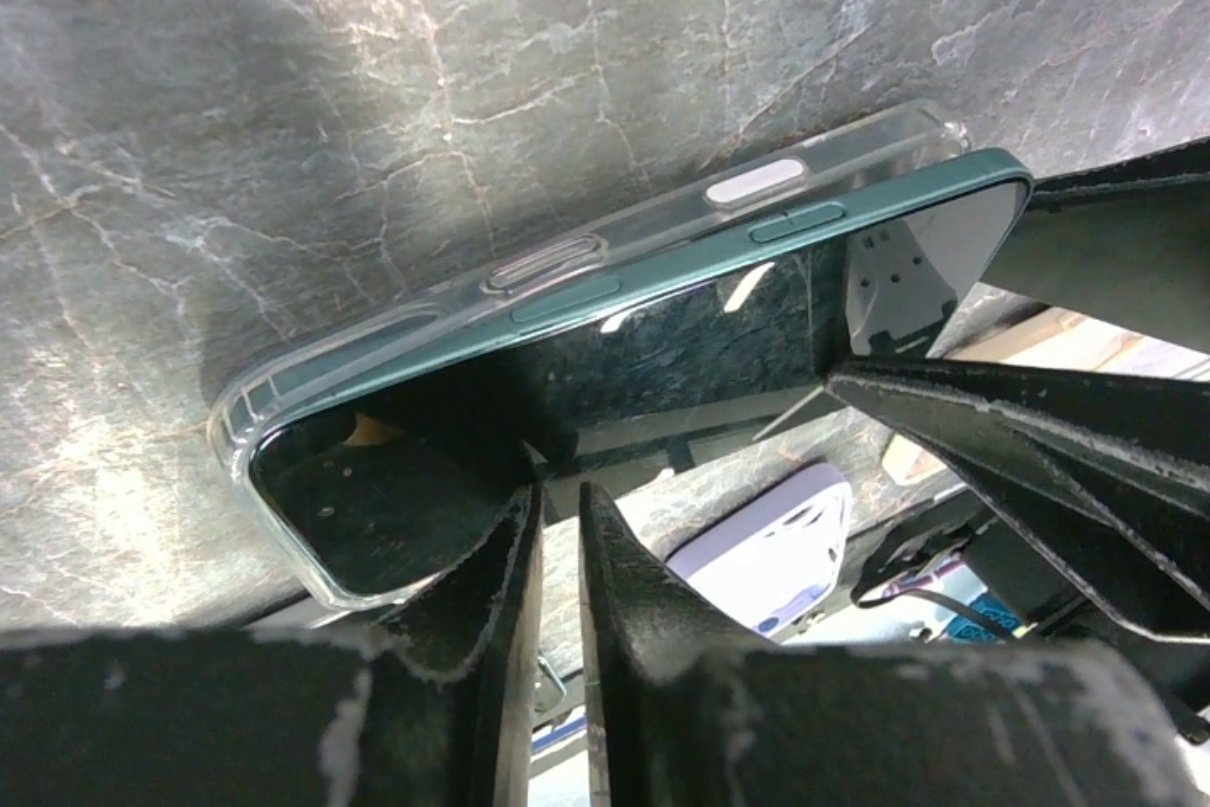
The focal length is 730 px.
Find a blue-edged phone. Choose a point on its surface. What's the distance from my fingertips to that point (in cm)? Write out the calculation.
Where the fingertips would meet: at (558, 497), depth ≈ 14.9 cm
Blue-edged phone: at (627, 377), depth ≈ 13.1 cm
Forward = object depth - fingertip depth = 13.1 - 14.9 = -1.8 cm
Right of the fingertips ≈ 1.3 cm
Down from the fingertips ≈ -2.4 cm
Distance = sqrt(forward^2 + right^2 + down^2) = sqrt((-1.8)^2 + 1.3^2 + (-2.4)^2) = 3.3 cm
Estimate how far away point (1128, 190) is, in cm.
12.7
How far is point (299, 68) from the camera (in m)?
0.083
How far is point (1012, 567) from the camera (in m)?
0.415
